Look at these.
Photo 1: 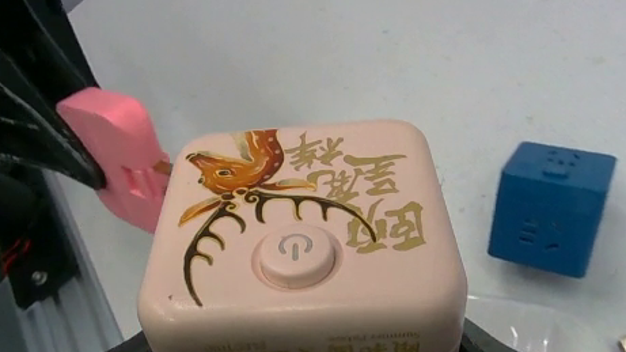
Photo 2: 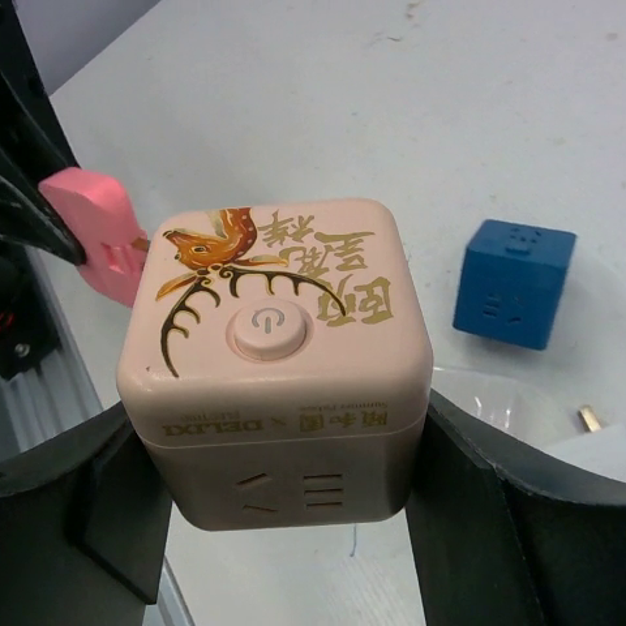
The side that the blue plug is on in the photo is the right.
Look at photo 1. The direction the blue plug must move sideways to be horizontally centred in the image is left.
